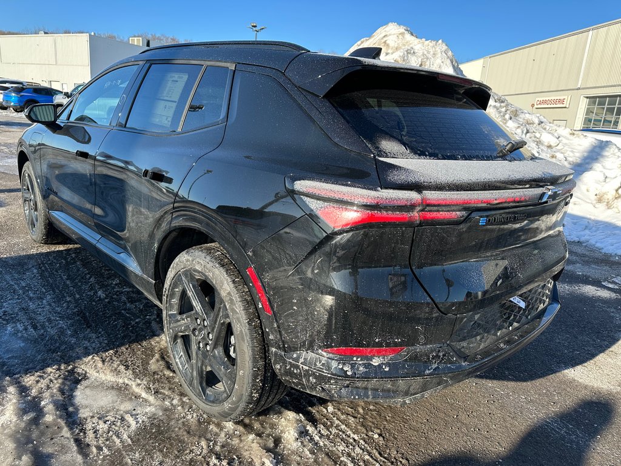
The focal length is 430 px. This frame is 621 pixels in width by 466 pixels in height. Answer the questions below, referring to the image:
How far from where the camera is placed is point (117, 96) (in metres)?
3.23

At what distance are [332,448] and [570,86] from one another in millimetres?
42913

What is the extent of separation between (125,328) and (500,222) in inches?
99.5

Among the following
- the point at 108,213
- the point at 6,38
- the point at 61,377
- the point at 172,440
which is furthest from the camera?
the point at 6,38

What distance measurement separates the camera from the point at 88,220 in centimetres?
329

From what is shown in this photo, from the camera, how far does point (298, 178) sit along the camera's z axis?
1.72m

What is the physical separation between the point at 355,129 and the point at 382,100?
0.31 m

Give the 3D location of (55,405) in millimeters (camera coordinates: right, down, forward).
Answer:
(-1336, 904, 2256)

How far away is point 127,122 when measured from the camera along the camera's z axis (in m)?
2.96

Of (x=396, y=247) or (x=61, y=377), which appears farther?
(x=61, y=377)

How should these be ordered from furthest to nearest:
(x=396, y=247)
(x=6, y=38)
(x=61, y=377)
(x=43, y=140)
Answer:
1. (x=6, y=38)
2. (x=43, y=140)
3. (x=61, y=377)
4. (x=396, y=247)

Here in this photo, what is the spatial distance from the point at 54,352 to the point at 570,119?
43016 mm

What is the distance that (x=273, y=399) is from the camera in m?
2.08

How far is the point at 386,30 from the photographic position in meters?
16.7

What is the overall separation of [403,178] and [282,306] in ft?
2.32

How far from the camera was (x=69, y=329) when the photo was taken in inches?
117

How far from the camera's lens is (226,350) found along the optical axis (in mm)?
2180

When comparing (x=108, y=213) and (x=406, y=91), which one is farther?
(x=108, y=213)

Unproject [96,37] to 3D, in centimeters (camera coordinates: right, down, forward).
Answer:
(-2276, -2082, 4584)

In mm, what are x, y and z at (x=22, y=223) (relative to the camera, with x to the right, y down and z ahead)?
(-3491, -114, 5223)

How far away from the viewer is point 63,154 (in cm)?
359

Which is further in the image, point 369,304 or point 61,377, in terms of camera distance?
point 61,377

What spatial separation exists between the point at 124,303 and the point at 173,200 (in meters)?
1.49
